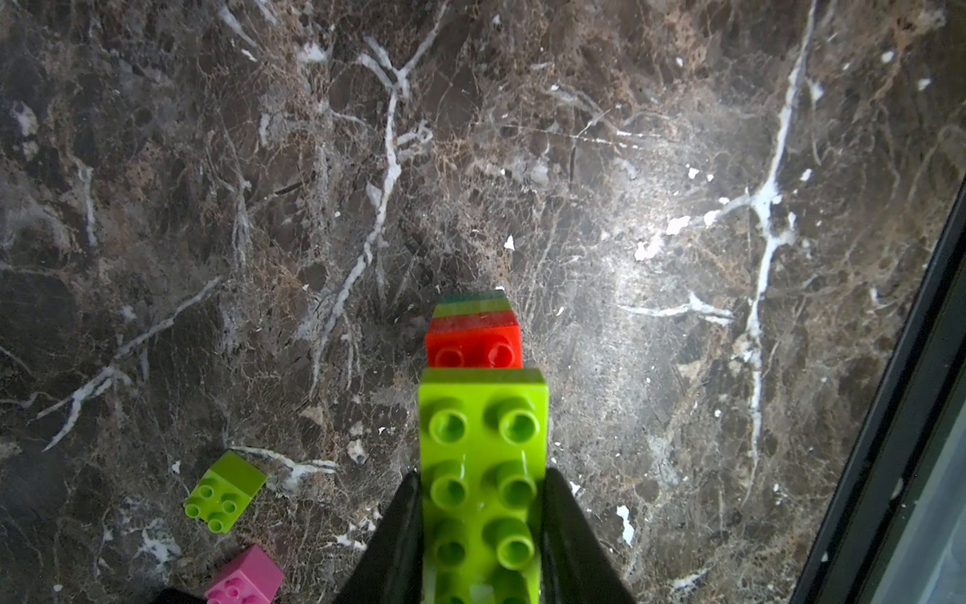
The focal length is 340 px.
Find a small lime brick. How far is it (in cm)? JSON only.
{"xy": [226, 489], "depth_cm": 20.9}
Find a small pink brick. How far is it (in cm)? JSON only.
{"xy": [249, 577], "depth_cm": 22.2}
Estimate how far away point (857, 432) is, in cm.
22.8
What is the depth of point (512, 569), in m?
0.083
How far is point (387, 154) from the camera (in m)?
0.193
